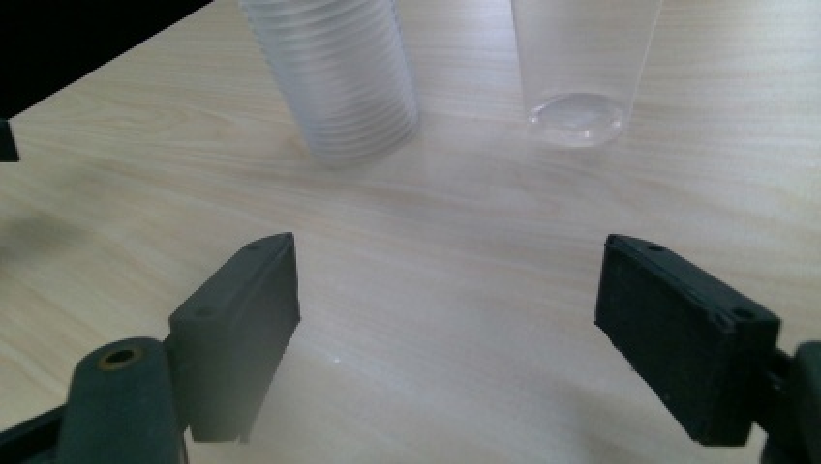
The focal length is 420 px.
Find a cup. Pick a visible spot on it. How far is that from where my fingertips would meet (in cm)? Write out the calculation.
Where the fingertips would meet: at (442, 264), depth ≈ 11.2 cm
Cup: at (583, 37), depth ≈ 16.2 cm
Ahead = object depth − fingertip depth = 16.2 − 11.2 = 5.0 cm
Right of the fingertips ≈ 5.9 cm
Down from the fingertips ≈ -8.4 cm
Straight-line distance = √(ahead² + right² + down²) = √(5.0² + 5.9² + (-8.4)²) = 11.4 cm
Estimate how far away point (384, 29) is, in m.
0.194
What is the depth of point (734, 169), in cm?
16.6
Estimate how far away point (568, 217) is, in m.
0.168
